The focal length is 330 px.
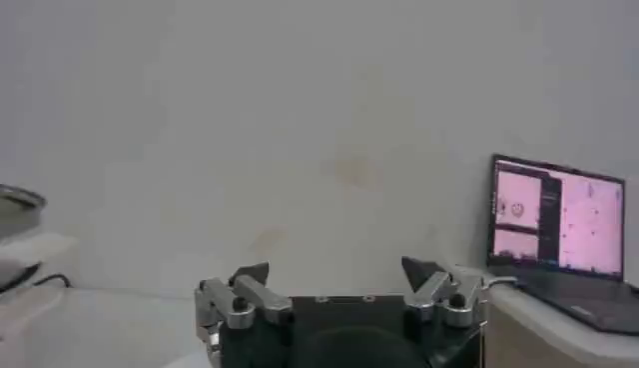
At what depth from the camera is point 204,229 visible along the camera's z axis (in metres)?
0.65

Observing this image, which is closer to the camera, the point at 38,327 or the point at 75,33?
the point at 38,327

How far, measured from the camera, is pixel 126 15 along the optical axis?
0.61 m

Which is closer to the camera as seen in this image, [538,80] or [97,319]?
[97,319]

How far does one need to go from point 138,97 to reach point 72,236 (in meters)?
0.30

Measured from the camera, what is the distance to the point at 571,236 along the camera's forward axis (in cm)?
73.2

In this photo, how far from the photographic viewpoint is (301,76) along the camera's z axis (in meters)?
0.66

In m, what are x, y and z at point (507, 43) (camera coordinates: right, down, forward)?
(0.413, -0.322, 0.715)

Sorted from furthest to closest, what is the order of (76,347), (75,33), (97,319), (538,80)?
(538,80) > (75,33) > (97,319) > (76,347)

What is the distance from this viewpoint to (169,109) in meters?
0.63

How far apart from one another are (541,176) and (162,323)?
2.765ft

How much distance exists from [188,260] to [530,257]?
72.6 centimetres

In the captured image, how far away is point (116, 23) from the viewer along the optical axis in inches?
23.88

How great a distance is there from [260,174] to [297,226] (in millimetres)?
130

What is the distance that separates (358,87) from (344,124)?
82 millimetres

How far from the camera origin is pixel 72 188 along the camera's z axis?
0.62 m

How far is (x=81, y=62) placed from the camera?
605mm

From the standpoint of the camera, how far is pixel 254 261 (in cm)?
66.7

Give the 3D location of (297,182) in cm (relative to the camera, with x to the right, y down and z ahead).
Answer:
(-5.1, -1.3, 66.9)

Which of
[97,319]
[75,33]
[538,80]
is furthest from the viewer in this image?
[538,80]

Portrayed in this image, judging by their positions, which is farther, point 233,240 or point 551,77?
point 551,77

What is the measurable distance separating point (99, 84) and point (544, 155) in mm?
960

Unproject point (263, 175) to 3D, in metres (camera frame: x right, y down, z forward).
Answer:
(-0.118, -0.027, 0.659)
